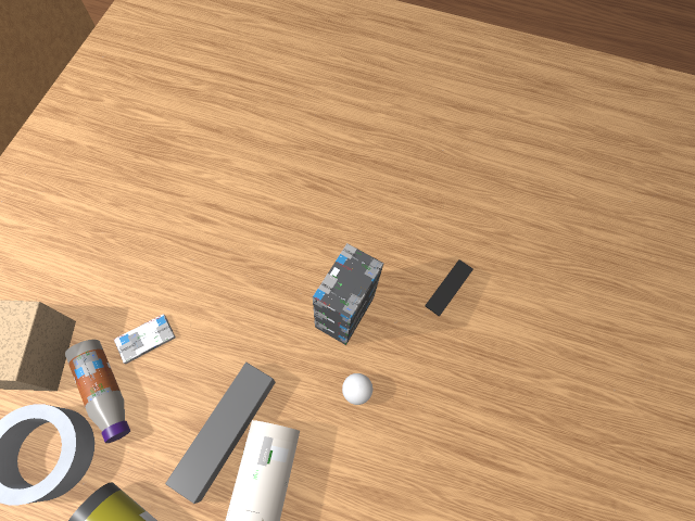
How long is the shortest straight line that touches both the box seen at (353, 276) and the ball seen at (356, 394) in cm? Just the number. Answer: 4
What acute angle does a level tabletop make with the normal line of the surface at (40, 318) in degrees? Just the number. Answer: 1
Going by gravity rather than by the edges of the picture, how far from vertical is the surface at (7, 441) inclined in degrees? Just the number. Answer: 0
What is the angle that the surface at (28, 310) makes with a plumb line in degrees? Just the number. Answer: 90
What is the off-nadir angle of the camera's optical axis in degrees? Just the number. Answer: 23
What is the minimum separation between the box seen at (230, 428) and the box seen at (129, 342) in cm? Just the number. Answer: 11
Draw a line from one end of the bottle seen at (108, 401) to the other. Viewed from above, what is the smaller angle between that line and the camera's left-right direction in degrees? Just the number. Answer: 59
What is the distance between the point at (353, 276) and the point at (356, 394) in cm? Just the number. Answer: 16
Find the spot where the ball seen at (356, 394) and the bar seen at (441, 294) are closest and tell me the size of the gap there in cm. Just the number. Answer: 14
